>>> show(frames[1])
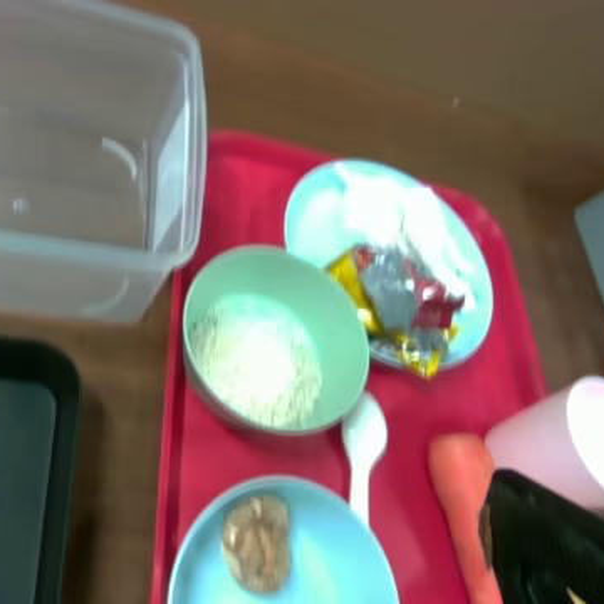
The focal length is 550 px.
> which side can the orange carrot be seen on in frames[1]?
right
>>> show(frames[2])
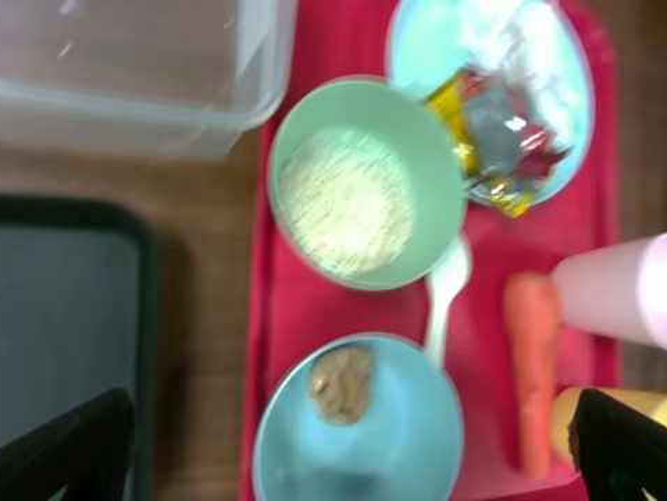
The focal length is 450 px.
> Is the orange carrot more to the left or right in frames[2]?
right
